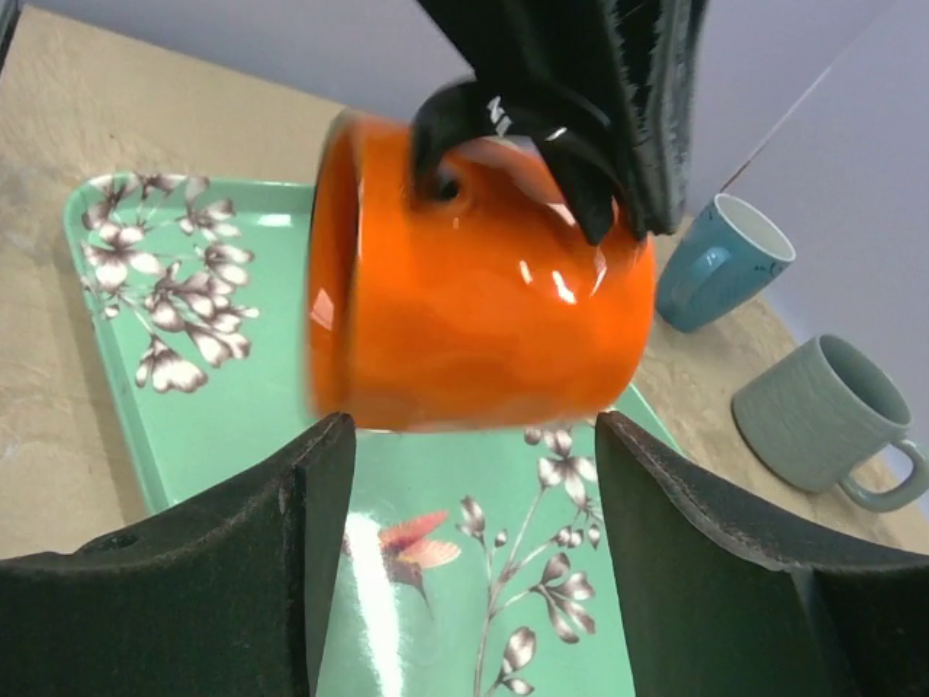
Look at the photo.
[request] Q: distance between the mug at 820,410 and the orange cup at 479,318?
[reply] roughly 39.1 centimetres
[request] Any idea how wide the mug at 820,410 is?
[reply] roughly 11.5 centimetres
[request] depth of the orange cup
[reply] roughly 14.2 centimetres
